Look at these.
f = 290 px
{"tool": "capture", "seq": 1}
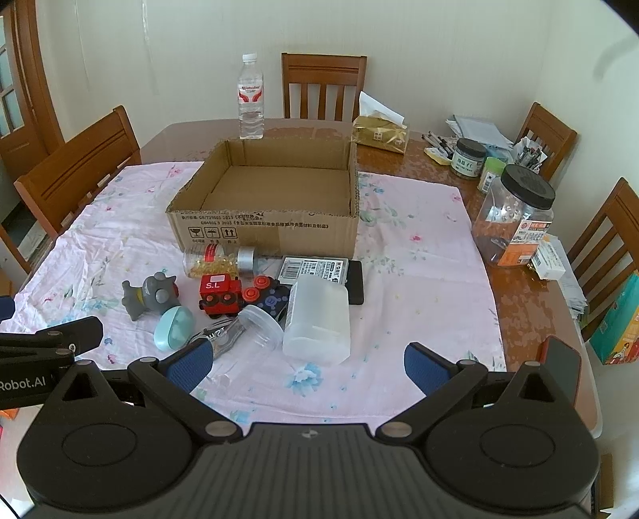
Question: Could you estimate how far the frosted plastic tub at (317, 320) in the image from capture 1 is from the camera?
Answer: 28.7 centimeters.

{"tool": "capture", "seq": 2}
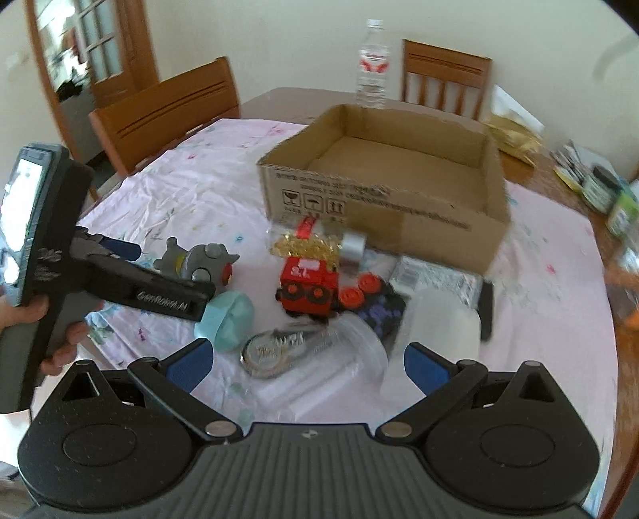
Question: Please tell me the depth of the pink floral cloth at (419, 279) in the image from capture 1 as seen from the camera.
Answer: 38.7 centimeters.

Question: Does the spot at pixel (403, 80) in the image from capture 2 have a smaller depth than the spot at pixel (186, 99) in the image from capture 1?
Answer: Yep.

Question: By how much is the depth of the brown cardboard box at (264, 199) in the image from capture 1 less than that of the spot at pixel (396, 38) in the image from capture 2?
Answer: 48.9 centimeters.

